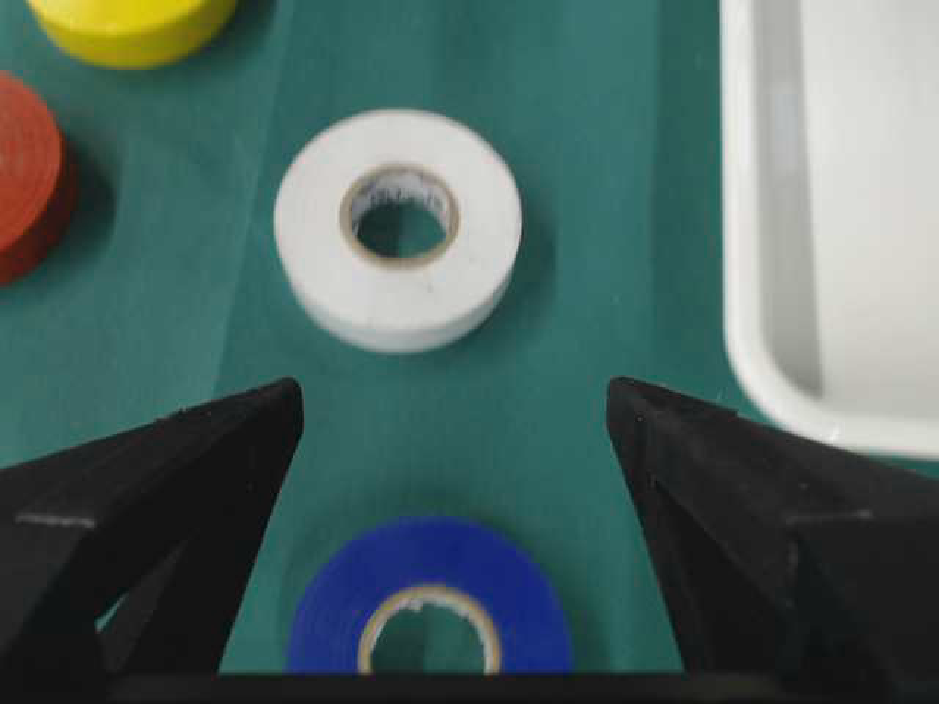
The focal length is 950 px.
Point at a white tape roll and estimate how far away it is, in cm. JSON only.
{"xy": [383, 304], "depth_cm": 28.3}
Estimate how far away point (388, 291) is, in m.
0.284
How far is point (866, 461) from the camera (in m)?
0.103
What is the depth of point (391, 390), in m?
0.293
